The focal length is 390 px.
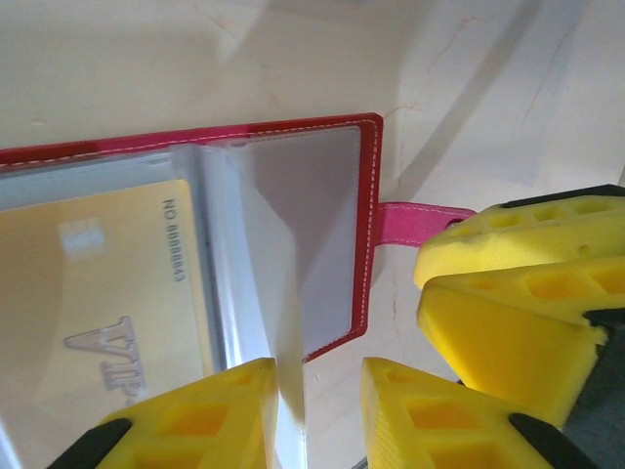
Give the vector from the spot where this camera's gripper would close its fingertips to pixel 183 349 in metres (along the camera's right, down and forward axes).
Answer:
(-0.041, 0.000, 0.023)

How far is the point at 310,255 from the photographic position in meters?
0.145

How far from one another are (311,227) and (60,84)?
0.277ft

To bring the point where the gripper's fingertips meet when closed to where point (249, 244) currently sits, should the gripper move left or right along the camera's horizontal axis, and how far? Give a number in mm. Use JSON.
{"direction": "left", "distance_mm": 22}

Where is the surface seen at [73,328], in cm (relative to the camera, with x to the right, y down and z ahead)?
(-5.9, 2.3, 9.4)

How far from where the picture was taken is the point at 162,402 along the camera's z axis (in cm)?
6.9

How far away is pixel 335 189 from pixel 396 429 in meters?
0.095

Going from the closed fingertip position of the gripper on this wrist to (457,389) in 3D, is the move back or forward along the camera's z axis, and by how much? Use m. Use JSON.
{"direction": "back", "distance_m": 0.021}

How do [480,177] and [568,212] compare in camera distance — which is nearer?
[568,212]

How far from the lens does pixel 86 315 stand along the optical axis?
95 millimetres

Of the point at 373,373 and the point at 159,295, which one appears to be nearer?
the point at 373,373

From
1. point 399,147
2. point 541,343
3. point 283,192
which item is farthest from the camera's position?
point 399,147

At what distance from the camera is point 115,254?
3.73 inches

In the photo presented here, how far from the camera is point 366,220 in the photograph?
16.1 cm

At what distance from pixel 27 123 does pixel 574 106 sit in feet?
1.133

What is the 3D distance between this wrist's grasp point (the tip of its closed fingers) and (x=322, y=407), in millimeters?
125

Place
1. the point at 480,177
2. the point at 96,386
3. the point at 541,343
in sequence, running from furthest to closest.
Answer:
the point at 480,177 > the point at 96,386 > the point at 541,343

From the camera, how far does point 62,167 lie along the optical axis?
3.33 inches

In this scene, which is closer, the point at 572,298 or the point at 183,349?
the point at 572,298

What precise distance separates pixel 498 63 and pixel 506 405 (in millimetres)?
191

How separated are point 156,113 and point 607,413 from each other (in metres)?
0.121

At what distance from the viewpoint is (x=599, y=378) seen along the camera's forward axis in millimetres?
70

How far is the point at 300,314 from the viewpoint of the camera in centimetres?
15.1

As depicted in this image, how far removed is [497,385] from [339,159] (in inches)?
3.44

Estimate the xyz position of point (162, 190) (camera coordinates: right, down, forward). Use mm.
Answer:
(-38, -11, 97)

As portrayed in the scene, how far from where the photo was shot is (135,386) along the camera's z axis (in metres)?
0.110

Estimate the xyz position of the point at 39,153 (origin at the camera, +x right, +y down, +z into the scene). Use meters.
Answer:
(-0.062, -0.018, 0.086)
